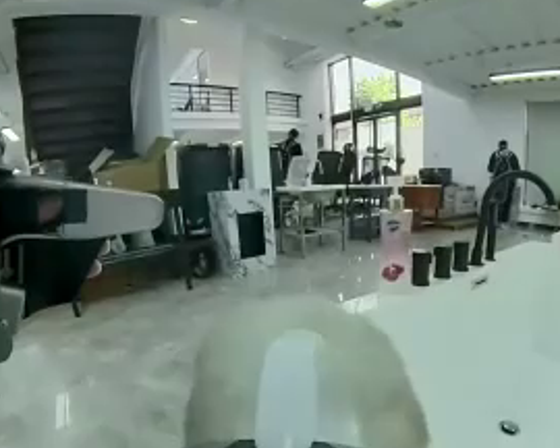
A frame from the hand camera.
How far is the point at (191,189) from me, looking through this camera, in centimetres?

About 329.4 cm from the camera.

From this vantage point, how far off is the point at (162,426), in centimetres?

I'd say 95.1 cm.

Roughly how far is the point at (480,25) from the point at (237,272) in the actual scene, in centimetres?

That's roughly 416.9 cm.

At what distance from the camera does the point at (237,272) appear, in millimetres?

2877 mm or so.

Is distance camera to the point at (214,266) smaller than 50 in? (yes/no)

No.

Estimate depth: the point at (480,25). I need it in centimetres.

Estimated at 335.6 cm.

